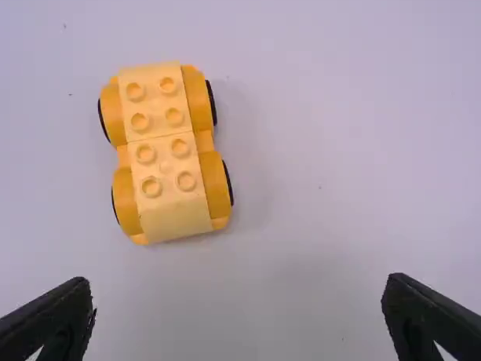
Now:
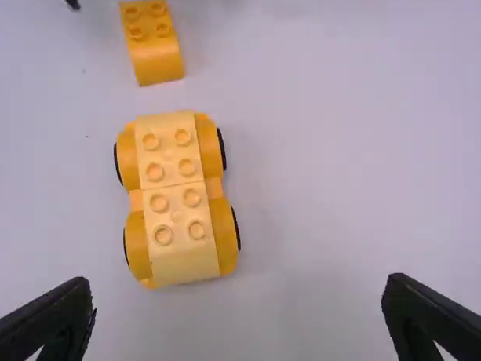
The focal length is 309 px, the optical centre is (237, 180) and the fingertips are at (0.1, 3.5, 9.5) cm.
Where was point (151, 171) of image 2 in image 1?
[137, 121]
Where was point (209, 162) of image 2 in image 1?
[199, 116]
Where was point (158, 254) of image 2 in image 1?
[147, 207]
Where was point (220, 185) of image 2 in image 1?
[210, 139]
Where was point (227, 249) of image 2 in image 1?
[218, 202]
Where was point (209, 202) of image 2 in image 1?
[198, 154]
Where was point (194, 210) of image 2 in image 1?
[183, 161]
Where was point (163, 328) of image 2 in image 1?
[157, 285]
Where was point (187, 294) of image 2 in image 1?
[180, 252]
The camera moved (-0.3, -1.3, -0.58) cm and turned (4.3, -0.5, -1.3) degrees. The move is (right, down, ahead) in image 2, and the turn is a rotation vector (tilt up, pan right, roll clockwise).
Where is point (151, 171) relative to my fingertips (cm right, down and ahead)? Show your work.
Same point in image 1: (137, 121)
Lens distortion: small
Corrected for the turn = (137, 121) rotated by (-4.3, 0.5, 1.3) degrees = (142, 143)
Disparity in y = 143 - 171 = -28 px
Pixels from centre = 143 - 180 = -37 px
Depth = (focal length · move down - pixels from centre · move ahead) / disparity = (309 · (-1.3) - (-37) · (-0.58)) / (-28) = (-401.7 - 21.46) / (-28) = -423.16 / (-28) = 15.1 cm
Right of the camera = (x - centre x) · depth / focal length = (151 - 237) · 15.1 / 309 = -4.2 cm
Down from the camera = (y - centre y) · depth / focal length = (171 - 180) · 15.1 / 309 = -0.4 cm
From the fingertips = (right, down, depth) - fingertips = (-4.2, -0.4, 15.1) - (0.1, 3.5, 9.5) = (-4.3, -3.9, 5.6) cm
Would closing now pinch that exact spot? no
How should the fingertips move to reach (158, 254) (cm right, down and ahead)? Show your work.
Same point in image 1: (147, 207)
Lens distortion: small
Corrected for the turn = (147, 207) rotated by (-4.3, 0.5, 1.3) degrees = (148, 228)
Disparity in y = 228 - 254 = -26 px
Pixels from centre = 228 - 180 = 48 px
Depth = (focal length · move down - pixels from centre · move ahead) / disparity = (309 · (-1.3) - 48 · (-0.58)) / (-26) = (-401.7 - (-27.84)) / (-26) = -373.86 / (-26) = 14.4 cm
Right of the camera = (x - centre x) · depth / focal length = (158 - 237) · 14.4 / 309 = -3.7 cm
Down from the camera = (y - centre y) · depth / focal length = (254 - 180) · 14.4 / 309 = 3.4 cm
From the fingertips = (right, down, depth) - fingertips = (-3.7, 3.4, 14.4) - (0.1, 3.5, 9.5) = (-3.8, -0.1, 4.9) cm
Would closing now pinch that exact spot? no
